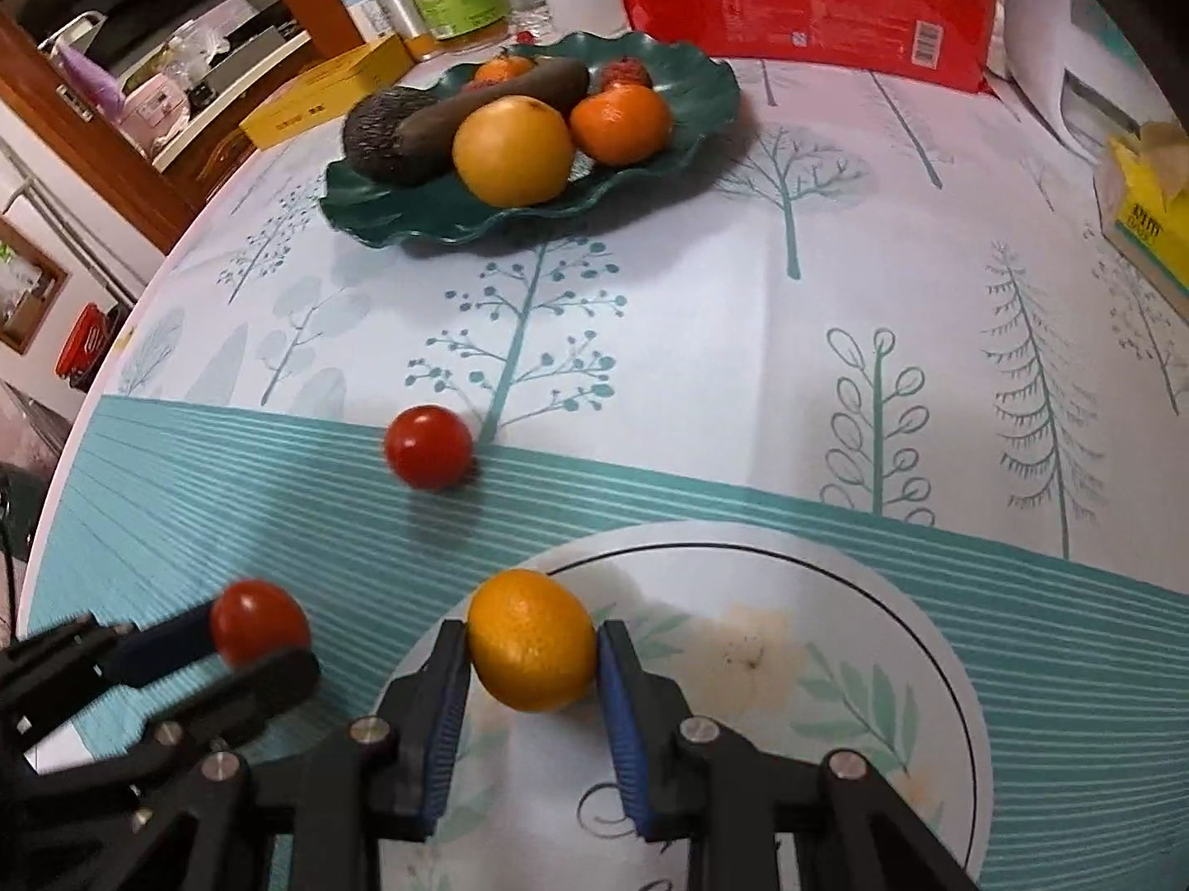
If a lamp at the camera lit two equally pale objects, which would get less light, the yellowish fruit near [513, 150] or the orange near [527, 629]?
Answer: the yellowish fruit
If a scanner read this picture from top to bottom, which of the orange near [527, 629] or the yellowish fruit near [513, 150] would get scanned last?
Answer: the orange
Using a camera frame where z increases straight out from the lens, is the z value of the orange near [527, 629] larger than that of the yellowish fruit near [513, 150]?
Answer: no
